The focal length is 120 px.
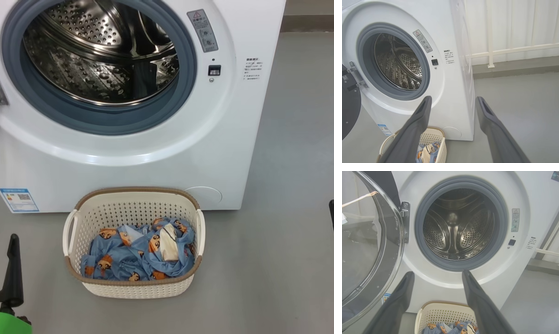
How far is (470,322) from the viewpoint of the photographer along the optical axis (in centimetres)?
52.5

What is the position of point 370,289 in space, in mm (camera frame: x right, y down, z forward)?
(-206, 95, 297)

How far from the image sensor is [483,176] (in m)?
0.36

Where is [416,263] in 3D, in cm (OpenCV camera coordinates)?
(-13.3, 4.2, 46.2)

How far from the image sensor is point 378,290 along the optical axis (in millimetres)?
308

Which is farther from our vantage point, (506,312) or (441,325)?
(506,312)

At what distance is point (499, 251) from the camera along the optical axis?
1.567ft

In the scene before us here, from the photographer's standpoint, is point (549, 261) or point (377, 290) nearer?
point (377, 290)

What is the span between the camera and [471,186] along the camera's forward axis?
0.37 meters

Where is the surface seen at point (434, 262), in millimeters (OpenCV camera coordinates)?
(-61, 40, 468)

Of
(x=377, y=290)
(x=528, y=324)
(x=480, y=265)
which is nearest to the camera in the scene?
(x=377, y=290)

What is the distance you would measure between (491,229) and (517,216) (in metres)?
0.09

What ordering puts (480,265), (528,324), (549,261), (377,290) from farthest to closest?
1. (549,261)
2. (528,324)
3. (480,265)
4. (377,290)

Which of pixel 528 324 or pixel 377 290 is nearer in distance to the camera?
pixel 377 290

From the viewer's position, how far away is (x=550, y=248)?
1403 mm

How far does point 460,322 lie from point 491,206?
48.2 cm

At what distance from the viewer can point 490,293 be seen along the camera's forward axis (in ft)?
1.78

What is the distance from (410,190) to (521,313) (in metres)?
0.90

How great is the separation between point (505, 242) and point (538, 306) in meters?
0.71

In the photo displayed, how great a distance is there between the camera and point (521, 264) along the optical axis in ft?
1.60

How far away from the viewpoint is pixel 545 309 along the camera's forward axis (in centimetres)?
85.7

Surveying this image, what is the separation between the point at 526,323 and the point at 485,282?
0.44m

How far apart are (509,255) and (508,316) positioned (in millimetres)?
436
